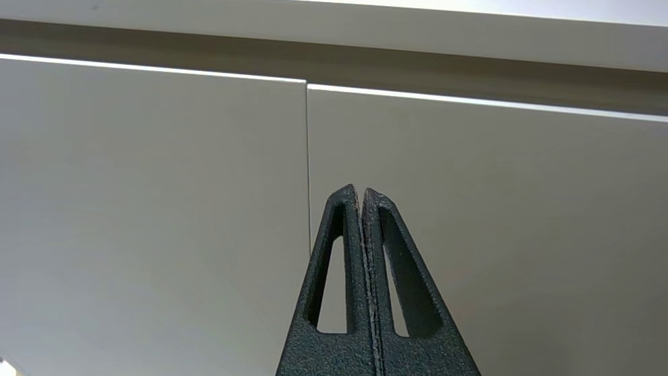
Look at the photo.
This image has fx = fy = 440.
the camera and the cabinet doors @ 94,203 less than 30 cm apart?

No.

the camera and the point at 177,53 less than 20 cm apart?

No.

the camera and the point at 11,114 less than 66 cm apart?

Yes.

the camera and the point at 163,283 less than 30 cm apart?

No.

